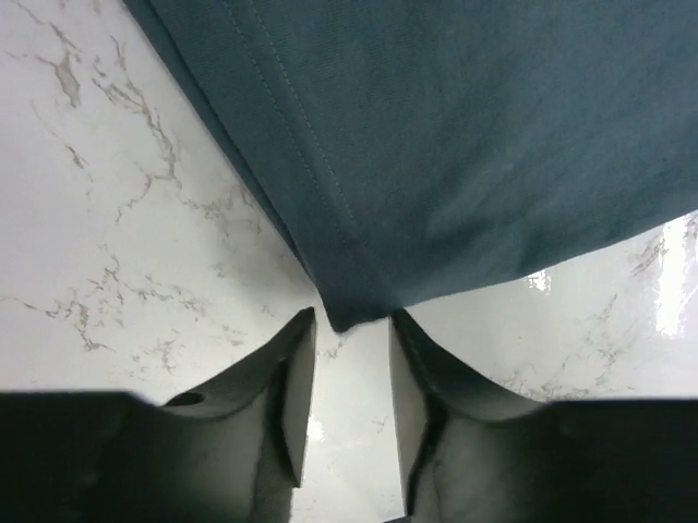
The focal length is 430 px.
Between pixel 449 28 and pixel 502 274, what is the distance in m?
0.09

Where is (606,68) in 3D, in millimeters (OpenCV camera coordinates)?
(73, -57, 123)

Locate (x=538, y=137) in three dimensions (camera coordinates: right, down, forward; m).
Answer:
(0.057, -0.039, 0.133)

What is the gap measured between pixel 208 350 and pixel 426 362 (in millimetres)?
109

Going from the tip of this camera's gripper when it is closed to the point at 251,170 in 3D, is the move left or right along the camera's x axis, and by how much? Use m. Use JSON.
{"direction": "left", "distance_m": 0.030}

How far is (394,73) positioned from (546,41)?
0.142ft

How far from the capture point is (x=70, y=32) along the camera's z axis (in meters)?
0.11

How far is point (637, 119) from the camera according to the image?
0.13 meters

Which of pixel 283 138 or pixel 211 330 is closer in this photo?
pixel 283 138

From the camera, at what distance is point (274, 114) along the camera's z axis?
0.12 metres

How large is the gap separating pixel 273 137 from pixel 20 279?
10.3 cm

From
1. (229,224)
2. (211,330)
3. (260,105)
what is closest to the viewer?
(260,105)

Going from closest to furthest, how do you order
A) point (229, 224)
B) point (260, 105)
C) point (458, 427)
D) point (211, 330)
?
point (458, 427) < point (260, 105) < point (229, 224) < point (211, 330)

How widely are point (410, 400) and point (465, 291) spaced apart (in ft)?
0.29

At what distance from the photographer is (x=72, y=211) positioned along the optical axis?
0.13 meters

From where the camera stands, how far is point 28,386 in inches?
6.87

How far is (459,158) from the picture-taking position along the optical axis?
134mm

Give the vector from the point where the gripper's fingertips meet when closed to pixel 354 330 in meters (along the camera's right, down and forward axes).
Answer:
(0.002, 0.009, 0.023)

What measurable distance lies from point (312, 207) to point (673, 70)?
115 millimetres

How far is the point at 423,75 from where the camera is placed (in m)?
0.12

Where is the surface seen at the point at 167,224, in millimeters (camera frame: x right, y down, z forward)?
(-61, -13, 139)

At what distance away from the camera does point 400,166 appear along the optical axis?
0.13m

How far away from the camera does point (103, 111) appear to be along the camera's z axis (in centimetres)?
11.8

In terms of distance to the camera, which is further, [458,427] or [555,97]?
[555,97]

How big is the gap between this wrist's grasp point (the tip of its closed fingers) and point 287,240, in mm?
34

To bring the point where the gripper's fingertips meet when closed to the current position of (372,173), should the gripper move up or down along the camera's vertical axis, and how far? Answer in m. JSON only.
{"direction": "up", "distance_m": 0.047}
